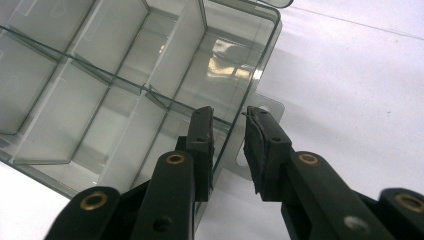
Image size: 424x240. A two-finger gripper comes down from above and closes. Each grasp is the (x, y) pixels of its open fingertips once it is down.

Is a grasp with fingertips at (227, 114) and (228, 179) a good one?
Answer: Yes

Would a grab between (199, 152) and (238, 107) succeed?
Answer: Yes

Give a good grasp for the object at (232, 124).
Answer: [[200, 144], [254, 146]]

